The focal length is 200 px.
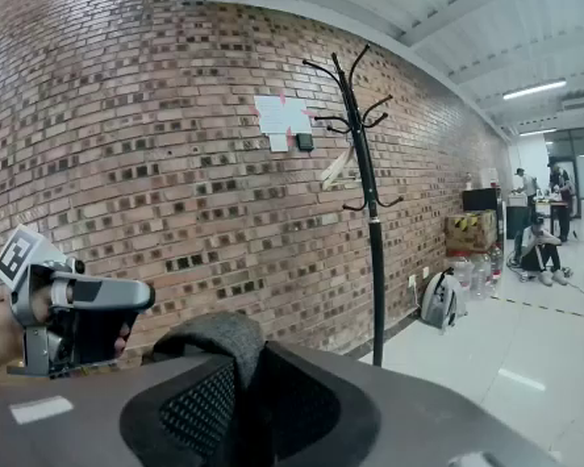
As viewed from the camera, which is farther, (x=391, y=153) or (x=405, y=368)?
(x=391, y=153)

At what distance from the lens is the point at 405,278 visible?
4.844 feet

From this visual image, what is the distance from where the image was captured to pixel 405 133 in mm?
1468

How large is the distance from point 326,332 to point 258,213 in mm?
811

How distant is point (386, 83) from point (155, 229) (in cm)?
193.1

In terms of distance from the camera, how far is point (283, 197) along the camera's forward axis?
3.189ft

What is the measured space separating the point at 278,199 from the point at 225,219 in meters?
0.273

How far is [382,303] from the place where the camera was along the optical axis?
2.765 ft

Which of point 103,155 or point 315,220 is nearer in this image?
point 103,155

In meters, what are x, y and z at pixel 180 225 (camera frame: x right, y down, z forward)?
(-0.464, -0.039, 0.753)

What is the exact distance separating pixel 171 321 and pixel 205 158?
749 millimetres

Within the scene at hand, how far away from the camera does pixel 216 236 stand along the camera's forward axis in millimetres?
825

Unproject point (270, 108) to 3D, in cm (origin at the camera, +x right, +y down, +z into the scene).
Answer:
(-9.4, -64.2, 93.5)

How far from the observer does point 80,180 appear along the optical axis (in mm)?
542

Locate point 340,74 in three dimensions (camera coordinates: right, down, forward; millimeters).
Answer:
(226, -684, 745)

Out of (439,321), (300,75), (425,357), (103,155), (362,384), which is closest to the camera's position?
(362,384)

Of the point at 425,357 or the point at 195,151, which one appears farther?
the point at 425,357

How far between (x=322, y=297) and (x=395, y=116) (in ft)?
4.823

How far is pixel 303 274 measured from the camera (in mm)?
1031

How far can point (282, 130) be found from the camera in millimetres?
965

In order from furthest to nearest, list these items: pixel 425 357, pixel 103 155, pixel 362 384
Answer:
pixel 425 357 > pixel 103 155 > pixel 362 384

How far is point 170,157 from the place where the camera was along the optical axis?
2.383 ft

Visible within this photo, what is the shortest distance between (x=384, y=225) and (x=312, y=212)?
1.944 ft
